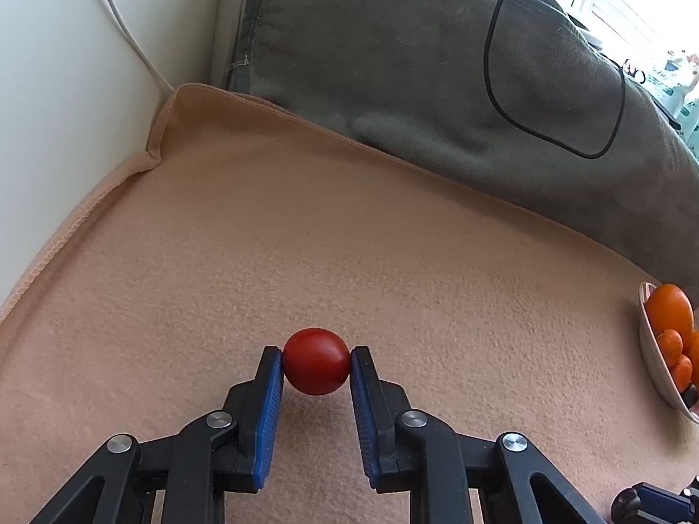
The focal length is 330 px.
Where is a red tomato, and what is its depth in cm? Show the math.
Position in the image: (315, 360)
Opposite edges: (316, 327), (316, 395)
Apparent span = 395 − 327 = 68 px
Real span ≈ 2.5 cm
Distance = focal length × real span / apparent span = 330 × 2.5 / 68 = 12.1 cm
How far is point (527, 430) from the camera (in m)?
0.138
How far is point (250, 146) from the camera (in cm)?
23.6
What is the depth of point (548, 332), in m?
0.190
